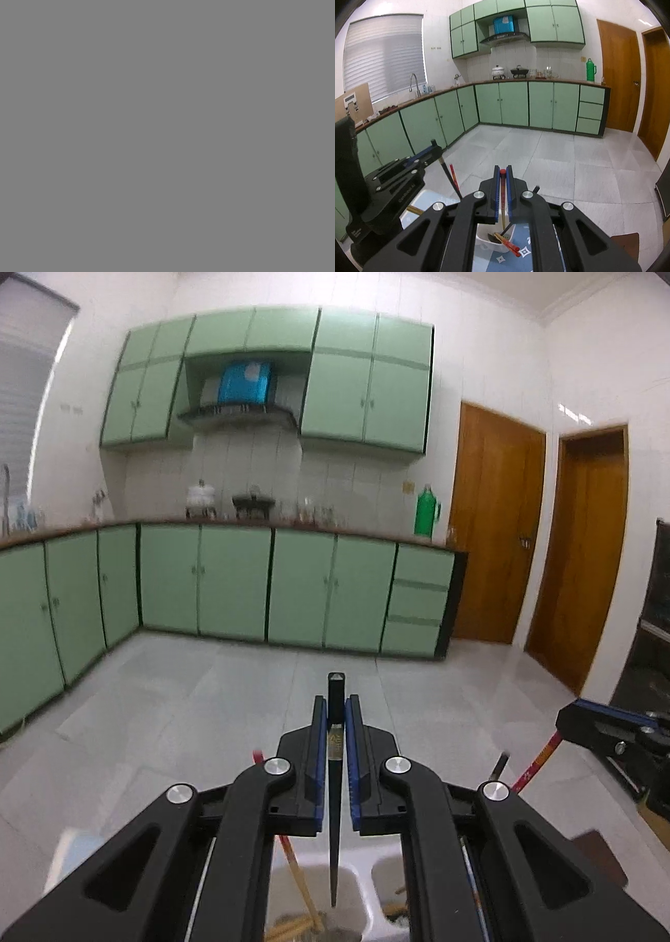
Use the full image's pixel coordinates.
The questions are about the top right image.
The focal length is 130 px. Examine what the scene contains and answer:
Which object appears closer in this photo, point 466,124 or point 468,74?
point 466,124

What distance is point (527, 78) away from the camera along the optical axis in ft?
5.69

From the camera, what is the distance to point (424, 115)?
1.32 m

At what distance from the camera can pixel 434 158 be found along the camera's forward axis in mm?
162

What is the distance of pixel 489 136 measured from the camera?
1.99 metres

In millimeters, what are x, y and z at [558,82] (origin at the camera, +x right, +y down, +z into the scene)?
(746, -719, 1524)

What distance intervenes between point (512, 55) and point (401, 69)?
190.2 cm

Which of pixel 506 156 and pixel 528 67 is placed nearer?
pixel 506 156

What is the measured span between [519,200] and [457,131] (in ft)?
6.37

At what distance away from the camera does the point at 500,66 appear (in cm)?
227.1

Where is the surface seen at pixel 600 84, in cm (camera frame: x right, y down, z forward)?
(131.7, -69.8, 128.8)

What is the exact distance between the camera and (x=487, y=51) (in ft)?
6.88

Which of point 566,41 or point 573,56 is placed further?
point 573,56

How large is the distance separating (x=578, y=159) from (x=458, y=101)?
70.26 inches

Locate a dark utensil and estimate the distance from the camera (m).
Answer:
(493, 237), 0.190 m

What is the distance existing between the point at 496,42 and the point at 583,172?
2321 millimetres

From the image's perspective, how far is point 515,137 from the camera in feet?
6.11

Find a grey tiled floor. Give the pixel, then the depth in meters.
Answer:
[544, 152], 1.482 meters

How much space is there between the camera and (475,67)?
98.09 inches

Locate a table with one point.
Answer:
(431, 200)
